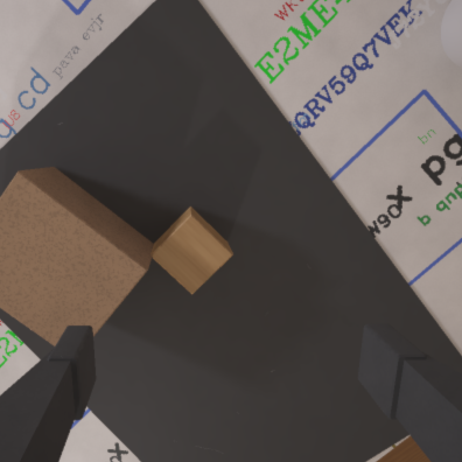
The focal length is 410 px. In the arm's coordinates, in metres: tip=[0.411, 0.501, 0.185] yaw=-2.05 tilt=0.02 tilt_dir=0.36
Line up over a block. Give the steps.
Block: pixel (191, 250)
Where the gripper would land: (205, 248)
Gap right in the picture ~ -0.009 m
Gap up in the picture ~ 0.000 m
Picture right, in the arm's axes = (cos(yaw), sin(yaw)) = (cos(-2.05), sin(-2.05)) = (-0.461, -0.887)
Picture up, in the arm's axes = (-sin(yaw), cos(yaw)) = (0.887, -0.461)
Move = gap right * picture right + gap up * picture up = -0.009 * (-0.461, -0.887) + 0.000 * (0.887, -0.461) = (0.004, 0.008) m
Goal = tip + move = (0.411, 0.501) + (0.004, 0.008) = (0.415, 0.509) m
Length of the move = sqrt(0.004**2 + 0.008**2) = 0.009 m
Lined up before moving (within 0.02 m)? 0.009 < 0.02, so yes
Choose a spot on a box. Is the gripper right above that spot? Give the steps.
Box: pixel (54, 256)
Where the gripper would land: (205, 248)
Gap right in the picture ~ -0.094 m
Gap up in the picture ~ 0.002 m
Picture right, in the arm's axes = (cos(yaw), sin(yaw)) = (cos(-2.05), sin(-2.05)) = (-0.461, -0.887)
Picture up, in the arm's axes = (-sin(yaw), cos(yaw)) = (0.887, -0.461)
Move = gap right * picture right + gap up * picture up = -0.094 * (-0.461, -0.887) + 0.002 * (0.887, -0.461) = (0.045, 0.082) m
Goal = tip + move = (0.411, 0.501) + (0.045, 0.082) = (0.456, 0.583) m
Length of the move = sqrt(0.045**2 + 0.082**2) = 0.094 m
Lined up (within 0.02 m)? 0.094 >= 0.02, so no
